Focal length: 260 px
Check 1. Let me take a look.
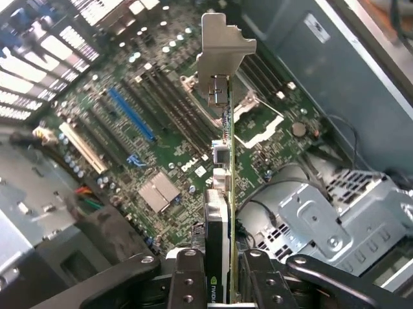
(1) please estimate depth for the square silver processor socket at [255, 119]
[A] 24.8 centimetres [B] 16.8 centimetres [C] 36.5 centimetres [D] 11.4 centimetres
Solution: C
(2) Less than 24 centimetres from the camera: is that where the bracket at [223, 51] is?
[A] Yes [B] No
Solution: A
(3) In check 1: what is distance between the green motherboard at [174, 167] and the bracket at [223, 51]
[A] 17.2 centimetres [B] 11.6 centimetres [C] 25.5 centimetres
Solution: C
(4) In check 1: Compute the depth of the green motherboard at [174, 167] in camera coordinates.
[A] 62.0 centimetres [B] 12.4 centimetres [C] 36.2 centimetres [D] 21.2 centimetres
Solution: C
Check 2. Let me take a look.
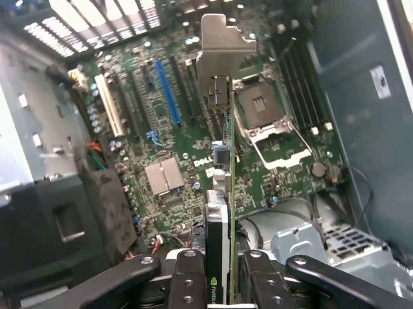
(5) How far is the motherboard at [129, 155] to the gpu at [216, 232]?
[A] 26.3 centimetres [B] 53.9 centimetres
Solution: A
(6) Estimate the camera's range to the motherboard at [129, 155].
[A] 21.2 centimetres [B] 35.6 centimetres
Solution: B
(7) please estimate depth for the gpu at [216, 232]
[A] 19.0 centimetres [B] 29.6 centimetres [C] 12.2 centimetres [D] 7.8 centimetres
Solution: C
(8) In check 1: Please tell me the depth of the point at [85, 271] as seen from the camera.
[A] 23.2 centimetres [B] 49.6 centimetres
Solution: A
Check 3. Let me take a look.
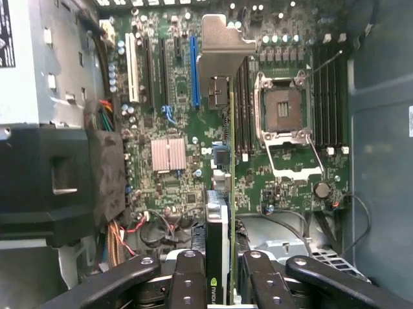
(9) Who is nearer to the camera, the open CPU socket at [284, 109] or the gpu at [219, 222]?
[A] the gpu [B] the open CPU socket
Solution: A
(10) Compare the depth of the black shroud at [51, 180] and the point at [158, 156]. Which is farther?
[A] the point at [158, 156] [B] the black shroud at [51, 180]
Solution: A
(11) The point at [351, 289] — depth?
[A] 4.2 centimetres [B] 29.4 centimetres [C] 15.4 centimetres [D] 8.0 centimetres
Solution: D
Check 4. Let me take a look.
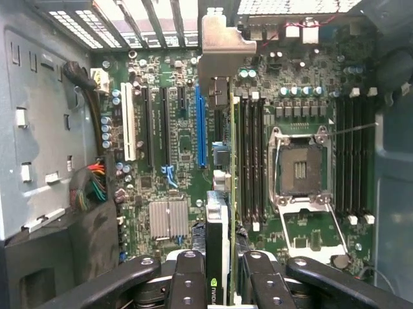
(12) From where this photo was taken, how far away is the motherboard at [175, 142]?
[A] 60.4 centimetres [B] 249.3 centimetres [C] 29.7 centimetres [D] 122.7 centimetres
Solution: C
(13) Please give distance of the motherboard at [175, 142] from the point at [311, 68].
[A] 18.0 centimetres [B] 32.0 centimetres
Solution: A
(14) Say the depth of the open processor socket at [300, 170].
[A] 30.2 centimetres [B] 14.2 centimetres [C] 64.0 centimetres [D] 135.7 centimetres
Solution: A
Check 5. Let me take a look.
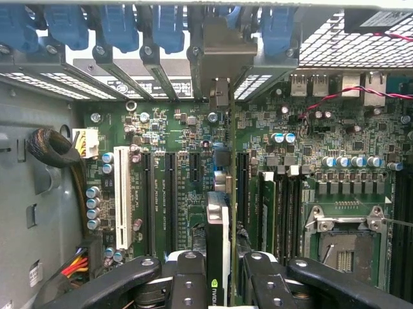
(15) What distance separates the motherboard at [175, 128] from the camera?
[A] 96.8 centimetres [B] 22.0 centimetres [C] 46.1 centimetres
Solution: B
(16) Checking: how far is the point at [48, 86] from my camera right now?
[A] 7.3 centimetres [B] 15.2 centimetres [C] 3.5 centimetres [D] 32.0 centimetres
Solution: B
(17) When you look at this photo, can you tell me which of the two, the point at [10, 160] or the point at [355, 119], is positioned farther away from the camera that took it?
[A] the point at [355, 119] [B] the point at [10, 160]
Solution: A
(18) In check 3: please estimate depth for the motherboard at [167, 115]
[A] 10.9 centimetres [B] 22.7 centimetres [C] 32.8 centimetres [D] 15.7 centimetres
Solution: C
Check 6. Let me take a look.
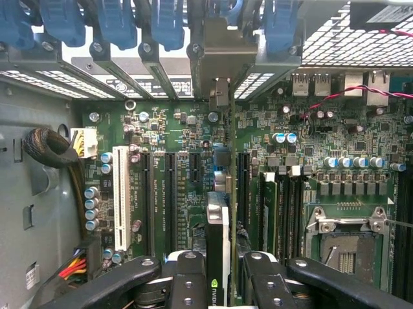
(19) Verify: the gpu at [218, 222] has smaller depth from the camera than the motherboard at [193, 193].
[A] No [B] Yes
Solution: B
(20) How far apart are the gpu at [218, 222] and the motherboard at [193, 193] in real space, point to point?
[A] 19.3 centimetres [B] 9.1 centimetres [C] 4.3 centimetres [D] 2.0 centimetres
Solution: B
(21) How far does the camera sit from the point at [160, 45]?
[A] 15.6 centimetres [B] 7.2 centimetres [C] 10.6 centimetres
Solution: C
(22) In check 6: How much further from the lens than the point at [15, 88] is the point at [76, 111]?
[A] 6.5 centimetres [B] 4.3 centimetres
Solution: A
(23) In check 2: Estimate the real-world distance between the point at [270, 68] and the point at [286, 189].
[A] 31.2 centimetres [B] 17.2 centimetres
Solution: B
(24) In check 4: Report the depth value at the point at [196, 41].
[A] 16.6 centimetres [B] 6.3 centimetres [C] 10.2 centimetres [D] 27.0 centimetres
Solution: D
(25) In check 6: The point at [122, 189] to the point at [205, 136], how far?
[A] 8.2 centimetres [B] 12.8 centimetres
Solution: A
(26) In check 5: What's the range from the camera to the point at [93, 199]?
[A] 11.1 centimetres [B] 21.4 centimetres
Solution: B
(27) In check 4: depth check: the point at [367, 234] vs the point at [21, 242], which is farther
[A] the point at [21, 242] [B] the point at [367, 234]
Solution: B
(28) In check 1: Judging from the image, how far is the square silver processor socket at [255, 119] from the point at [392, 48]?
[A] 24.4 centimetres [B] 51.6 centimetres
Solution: A
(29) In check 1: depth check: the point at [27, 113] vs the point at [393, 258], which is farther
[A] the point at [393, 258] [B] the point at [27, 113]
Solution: B
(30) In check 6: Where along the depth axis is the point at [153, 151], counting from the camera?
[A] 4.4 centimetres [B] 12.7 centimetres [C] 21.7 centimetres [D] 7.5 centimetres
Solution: C
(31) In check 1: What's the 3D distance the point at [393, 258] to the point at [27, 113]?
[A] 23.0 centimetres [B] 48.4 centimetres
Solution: B
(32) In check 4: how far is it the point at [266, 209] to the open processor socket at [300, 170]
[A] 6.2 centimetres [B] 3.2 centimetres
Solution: A
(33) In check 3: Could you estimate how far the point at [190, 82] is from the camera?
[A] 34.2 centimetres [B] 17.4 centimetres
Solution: A
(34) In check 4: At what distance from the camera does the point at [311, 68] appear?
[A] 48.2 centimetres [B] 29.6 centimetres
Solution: B
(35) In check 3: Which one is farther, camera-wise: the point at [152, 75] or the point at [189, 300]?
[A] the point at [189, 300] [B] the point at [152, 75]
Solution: B
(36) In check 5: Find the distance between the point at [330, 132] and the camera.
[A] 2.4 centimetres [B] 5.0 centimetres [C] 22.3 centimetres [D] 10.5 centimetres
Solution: C
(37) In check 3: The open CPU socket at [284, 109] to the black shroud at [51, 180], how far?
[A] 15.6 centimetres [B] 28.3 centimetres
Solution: B
